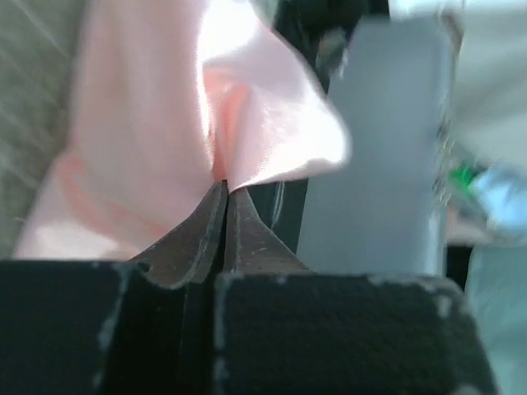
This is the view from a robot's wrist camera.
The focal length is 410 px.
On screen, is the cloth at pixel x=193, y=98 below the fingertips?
No
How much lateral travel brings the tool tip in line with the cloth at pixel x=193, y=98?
20 millimetres left
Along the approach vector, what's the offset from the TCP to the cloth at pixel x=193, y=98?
About 56 millimetres
